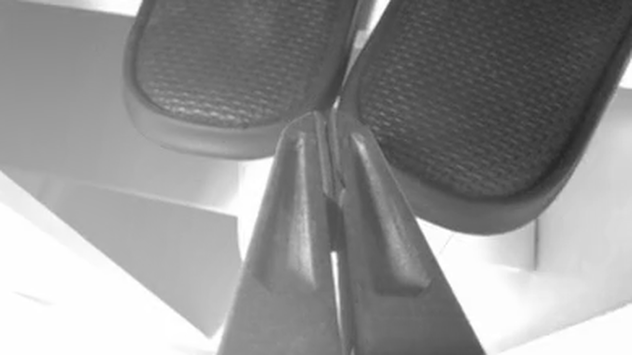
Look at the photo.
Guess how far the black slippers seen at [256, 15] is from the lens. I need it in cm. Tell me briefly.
Estimated at 20 cm.
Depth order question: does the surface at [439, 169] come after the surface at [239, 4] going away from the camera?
no
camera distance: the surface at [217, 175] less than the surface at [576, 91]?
no
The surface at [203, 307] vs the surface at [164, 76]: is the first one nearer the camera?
no
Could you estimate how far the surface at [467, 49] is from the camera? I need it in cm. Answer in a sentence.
It's roughly 19 cm from the lens.
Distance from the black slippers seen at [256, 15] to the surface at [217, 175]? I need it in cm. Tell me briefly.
~25 cm
